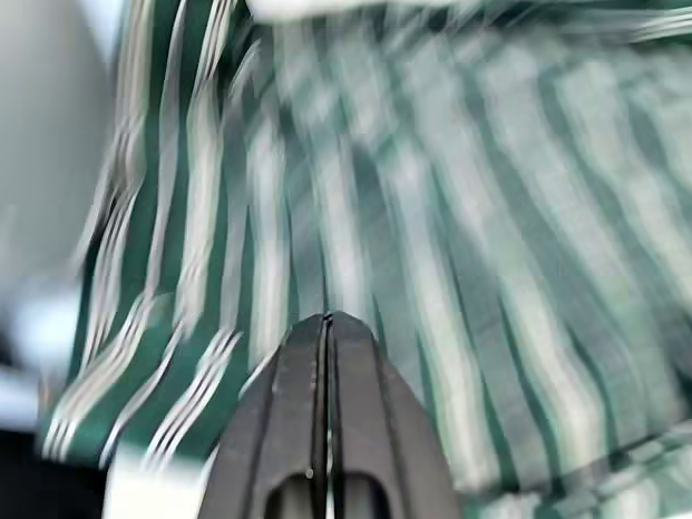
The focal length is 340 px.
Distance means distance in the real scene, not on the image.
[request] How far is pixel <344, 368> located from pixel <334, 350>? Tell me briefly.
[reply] That's roughly 6 millimetres.
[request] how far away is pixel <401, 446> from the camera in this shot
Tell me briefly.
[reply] Looks like 57 millimetres.
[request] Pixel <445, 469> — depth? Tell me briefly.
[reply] Its depth is about 56 millimetres.
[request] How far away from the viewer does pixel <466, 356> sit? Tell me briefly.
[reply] Roughly 159 millimetres.
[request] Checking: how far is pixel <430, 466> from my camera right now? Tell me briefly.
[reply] Its depth is about 55 millimetres.
